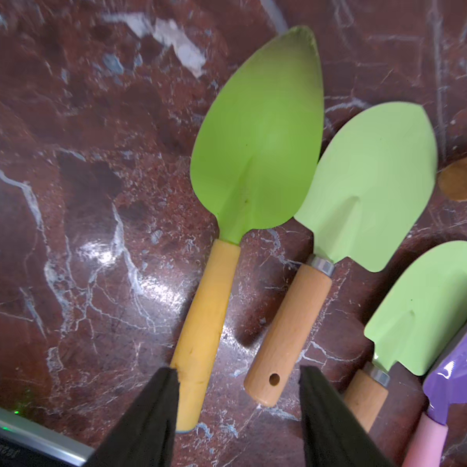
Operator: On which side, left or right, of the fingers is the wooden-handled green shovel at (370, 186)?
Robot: right
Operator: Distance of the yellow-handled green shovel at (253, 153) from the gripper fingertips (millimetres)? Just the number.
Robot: 108
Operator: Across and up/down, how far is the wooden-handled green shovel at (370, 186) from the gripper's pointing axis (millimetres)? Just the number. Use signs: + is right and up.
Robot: 87, 36
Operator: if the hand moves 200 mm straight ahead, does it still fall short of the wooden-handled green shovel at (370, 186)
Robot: no
